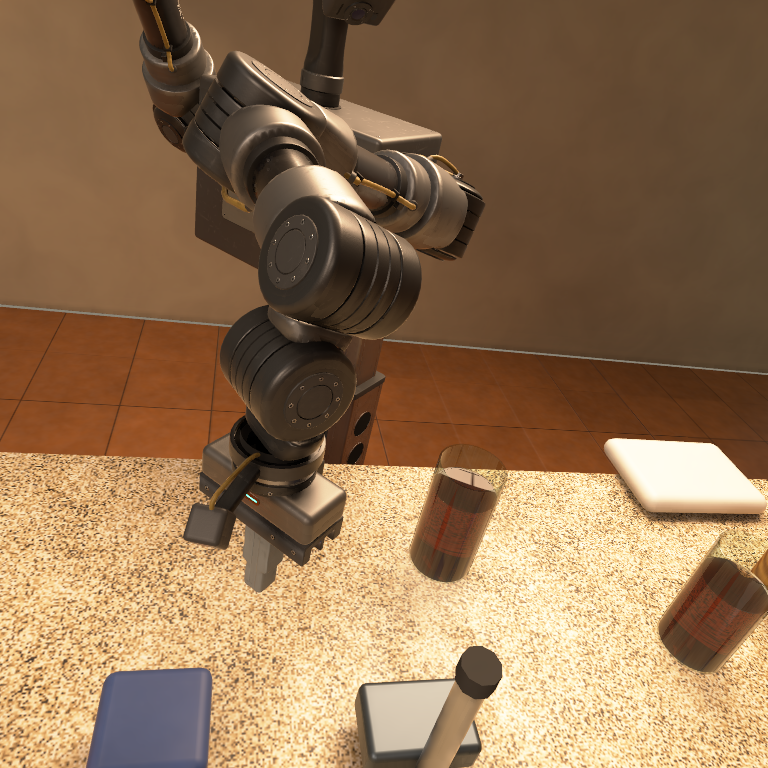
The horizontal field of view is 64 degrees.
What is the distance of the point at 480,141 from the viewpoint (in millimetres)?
2873

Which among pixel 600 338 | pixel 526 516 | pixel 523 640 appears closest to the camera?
pixel 523 640

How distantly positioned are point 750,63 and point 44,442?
11.411 feet

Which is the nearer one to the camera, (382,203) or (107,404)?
(382,203)

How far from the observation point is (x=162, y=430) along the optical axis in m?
2.420

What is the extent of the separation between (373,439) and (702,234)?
2205 millimetres

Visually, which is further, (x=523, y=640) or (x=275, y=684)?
(x=523, y=640)

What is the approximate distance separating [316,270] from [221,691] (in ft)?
1.749

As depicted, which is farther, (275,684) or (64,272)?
(64,272)

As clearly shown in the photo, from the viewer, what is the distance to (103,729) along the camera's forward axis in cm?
53.5

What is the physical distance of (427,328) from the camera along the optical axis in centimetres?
341.1

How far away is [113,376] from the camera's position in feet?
8.665

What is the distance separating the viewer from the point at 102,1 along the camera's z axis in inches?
91.67

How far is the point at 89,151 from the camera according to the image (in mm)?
2614

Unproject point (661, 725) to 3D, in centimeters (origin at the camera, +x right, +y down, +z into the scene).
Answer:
(33.6, 41.4, 74.5)

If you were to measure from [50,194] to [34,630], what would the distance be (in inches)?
99.19

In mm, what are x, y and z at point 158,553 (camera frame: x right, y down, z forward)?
(-295, 222, 804)

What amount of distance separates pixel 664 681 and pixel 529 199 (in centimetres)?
265.7

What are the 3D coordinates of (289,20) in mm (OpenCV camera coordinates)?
(-380, -1460, 2467)

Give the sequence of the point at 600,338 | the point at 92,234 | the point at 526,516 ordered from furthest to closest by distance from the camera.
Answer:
the point at 600,338, the point at 92,234, the point at 526,516

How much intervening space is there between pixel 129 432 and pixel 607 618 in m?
1.994

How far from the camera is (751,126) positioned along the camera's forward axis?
306.0cm

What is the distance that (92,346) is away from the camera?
279.2 cm
